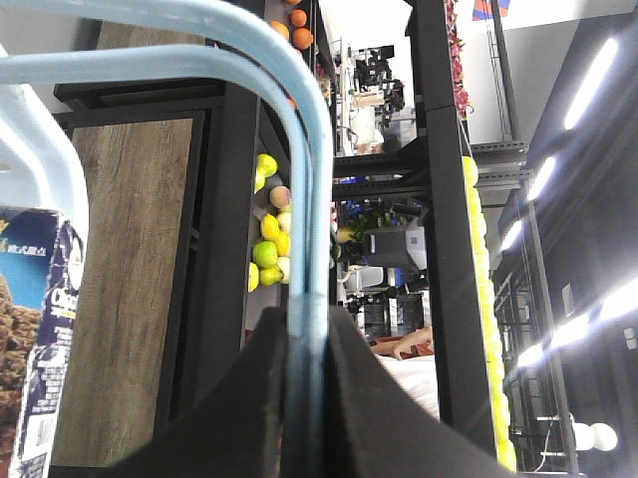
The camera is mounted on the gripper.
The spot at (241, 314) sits 117.8 centimetres from the camera.
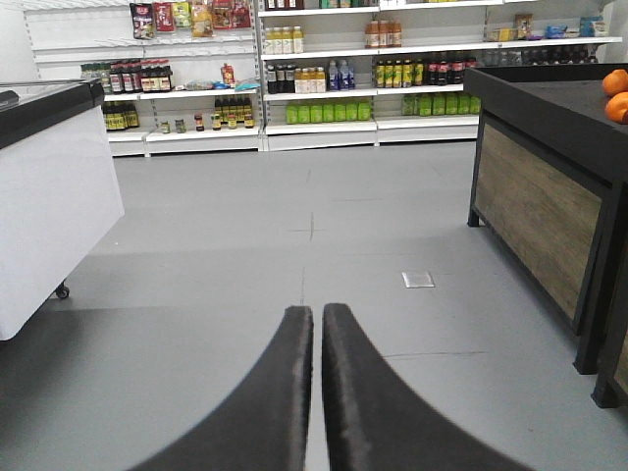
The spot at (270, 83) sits 391.9 centimetres from the camera.
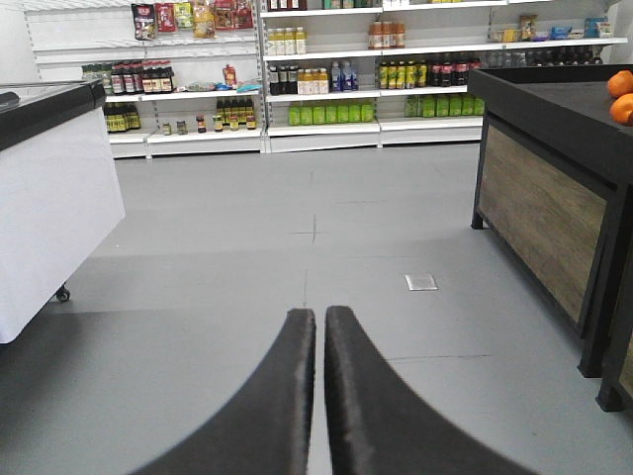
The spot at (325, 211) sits 276.3 centimetres from the camera.
